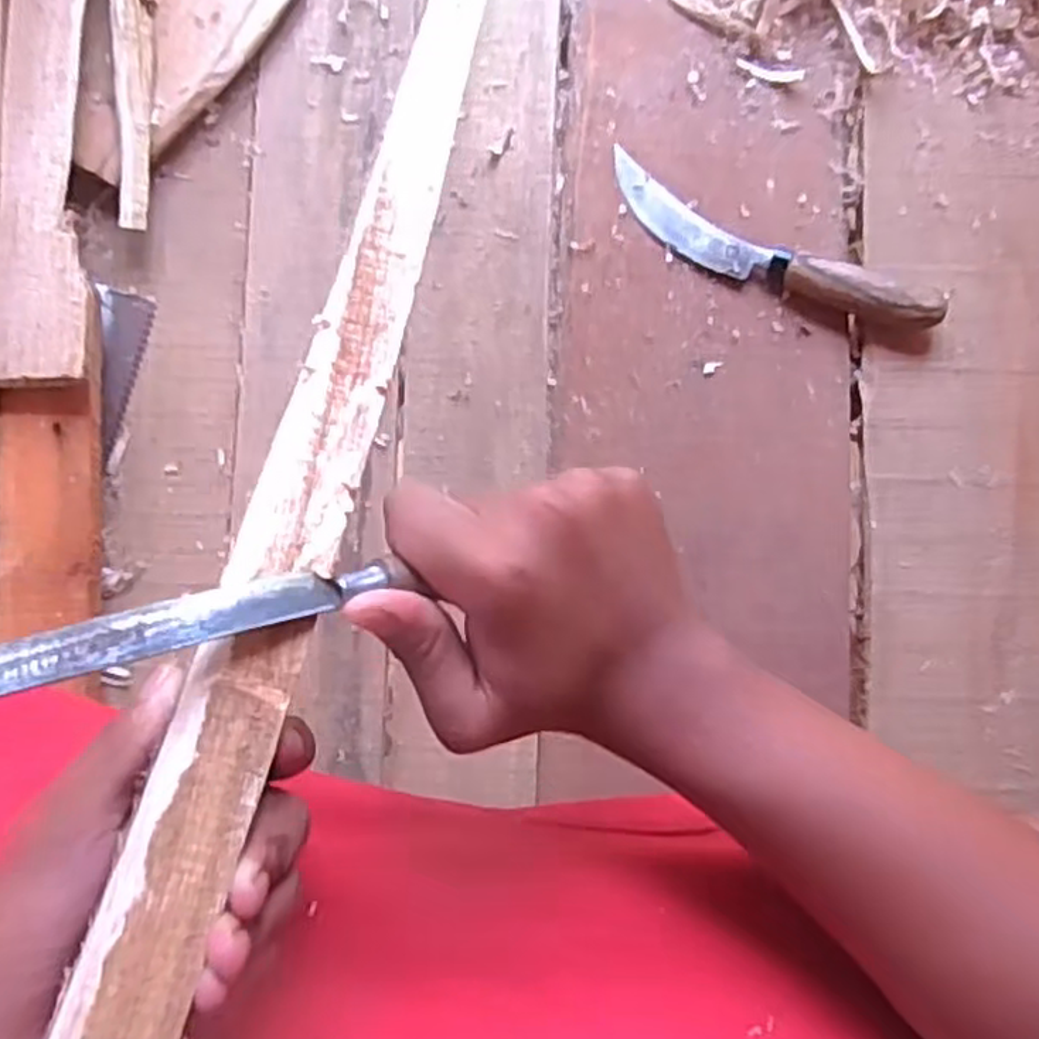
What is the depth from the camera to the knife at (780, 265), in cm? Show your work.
Edges: (613, 166), (941, 323)
Physical size parallel to the image plane ≈ 21.1 cm
Size in pixels = √((941 − 613)² + (323 − 166)²) = 364 px
Focal length ≈ 920 px
Distance = focal length × physical size / size in pixels = 920 × 21.1 / 364 = 53.3 cm
